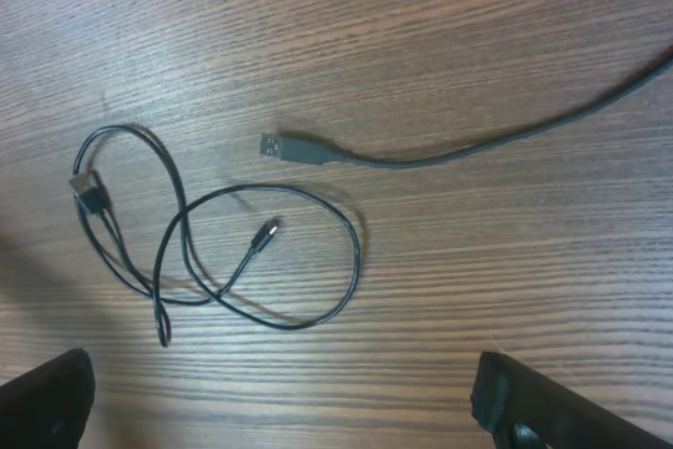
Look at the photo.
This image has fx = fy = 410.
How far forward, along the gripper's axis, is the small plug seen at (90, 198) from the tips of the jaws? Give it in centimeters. 19.0
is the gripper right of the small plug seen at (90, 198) yep
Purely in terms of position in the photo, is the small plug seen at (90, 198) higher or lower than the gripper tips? higher
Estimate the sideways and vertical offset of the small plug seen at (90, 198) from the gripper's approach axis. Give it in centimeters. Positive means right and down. [-14.1, 3.0]
